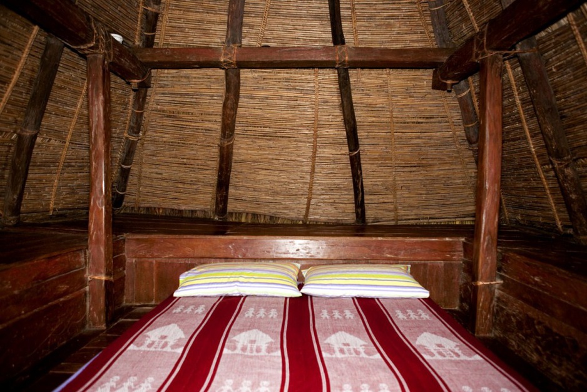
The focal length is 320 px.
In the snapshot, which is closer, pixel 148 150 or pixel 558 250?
pixel 558 250

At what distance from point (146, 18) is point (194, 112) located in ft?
2.70

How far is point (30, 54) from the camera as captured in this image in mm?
2121

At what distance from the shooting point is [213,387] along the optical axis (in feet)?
3.70

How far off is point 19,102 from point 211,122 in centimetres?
139

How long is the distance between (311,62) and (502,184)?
6.88ft

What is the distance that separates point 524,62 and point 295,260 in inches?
80.3

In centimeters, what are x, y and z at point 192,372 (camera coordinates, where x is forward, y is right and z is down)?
(121, -38, 66)

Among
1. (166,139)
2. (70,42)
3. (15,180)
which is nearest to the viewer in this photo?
(70,42)

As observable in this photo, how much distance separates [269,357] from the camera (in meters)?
1.33

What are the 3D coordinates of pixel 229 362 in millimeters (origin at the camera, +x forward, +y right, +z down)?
(1282, -252, 658)

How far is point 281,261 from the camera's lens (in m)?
2.46

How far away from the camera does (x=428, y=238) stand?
2.45 meters

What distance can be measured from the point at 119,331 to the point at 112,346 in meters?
0.59

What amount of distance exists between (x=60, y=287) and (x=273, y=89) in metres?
2.16

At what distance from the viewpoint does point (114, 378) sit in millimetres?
1167

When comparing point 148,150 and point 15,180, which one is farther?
point 148,150

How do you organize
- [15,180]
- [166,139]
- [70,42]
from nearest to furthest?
1. [70,42]
2. [15,180]
3. [166,139]

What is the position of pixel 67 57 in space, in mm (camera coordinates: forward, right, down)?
(2344, -1633, -999)

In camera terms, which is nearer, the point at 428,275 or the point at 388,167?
the point at 428,275

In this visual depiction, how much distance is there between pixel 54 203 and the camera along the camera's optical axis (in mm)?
2873

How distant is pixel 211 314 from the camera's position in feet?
5.66

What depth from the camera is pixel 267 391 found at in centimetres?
111
